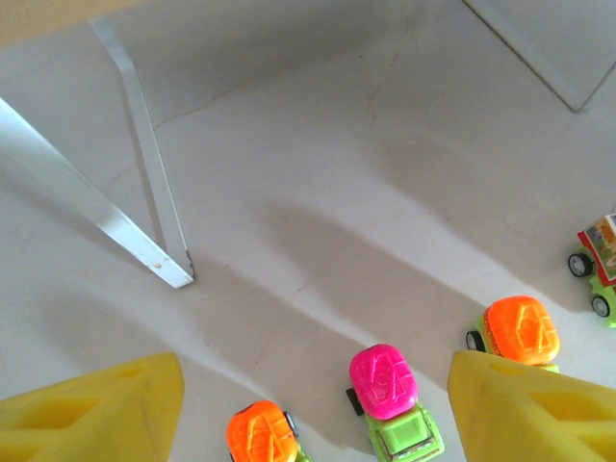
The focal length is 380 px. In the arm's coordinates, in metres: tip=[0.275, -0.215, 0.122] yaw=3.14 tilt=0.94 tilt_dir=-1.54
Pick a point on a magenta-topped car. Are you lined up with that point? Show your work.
Magenta-topped car: pixel (390, 398)
Spot straight below the gripper: (326, 402)
Offset right in the picture ≈ 0.027 m
Offset up in the picture ≈ -0.001 m
Picture right, in the arm's axes = (cos(yaw), sin(yaw)) = (cos(3.14), sin(3.14)) = (-1.000, 0.002)
Picture up, in the arm's axes = (-sin(yaw), cos(yaw)) = (-0.002, -1.000)
Move = offset right * picture right + offset up * picture up = 0.027 * (-1.000, 0.002) + (-0.001) * (-0.002, -1.000) = (-0.027, 0.001) m
New position = tip + move = (0.275, -0.215) + (-0.027, 0.001) = (0.248, -0.214) m
Length of the move = sqrt((-0.027)^2 + 0.001^2) = 0.027 m
Lined up (within 0.02 m)? 0.027 >= 0.02, so no
